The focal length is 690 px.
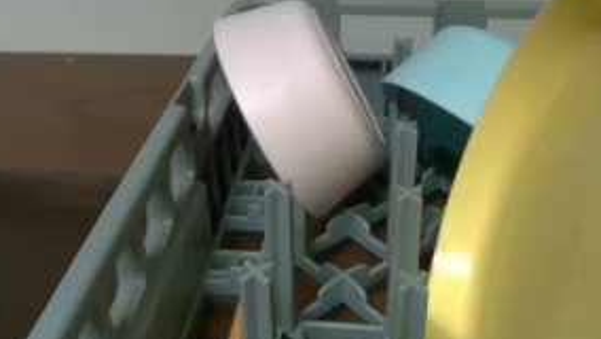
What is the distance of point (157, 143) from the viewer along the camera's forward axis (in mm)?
298

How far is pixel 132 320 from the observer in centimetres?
25.6

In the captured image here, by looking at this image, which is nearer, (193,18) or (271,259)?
(271,259)

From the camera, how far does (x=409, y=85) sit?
324 millimetres

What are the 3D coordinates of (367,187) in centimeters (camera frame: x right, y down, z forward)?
(3.8, 1.0, 38.8)

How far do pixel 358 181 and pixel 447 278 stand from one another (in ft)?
0.241

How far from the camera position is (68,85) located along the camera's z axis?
1.863ft

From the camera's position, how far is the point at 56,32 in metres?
0.611

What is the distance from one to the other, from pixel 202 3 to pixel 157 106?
109mm

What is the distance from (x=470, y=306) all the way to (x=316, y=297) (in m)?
0.082

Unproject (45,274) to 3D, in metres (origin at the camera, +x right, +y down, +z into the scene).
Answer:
(-0.136, 0.056, 0.368)

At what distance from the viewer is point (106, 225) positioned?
24.6 cm

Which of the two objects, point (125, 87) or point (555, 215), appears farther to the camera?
point (125, 87)

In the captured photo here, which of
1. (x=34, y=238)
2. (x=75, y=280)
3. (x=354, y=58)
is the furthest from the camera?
(x=354, y=58)

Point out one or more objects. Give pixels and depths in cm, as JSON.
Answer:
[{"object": "plate", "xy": [593, 265], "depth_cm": 22.1}]

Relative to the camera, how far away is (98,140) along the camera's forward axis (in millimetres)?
491

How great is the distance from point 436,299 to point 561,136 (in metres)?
0.086

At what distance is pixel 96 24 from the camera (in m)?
0.603
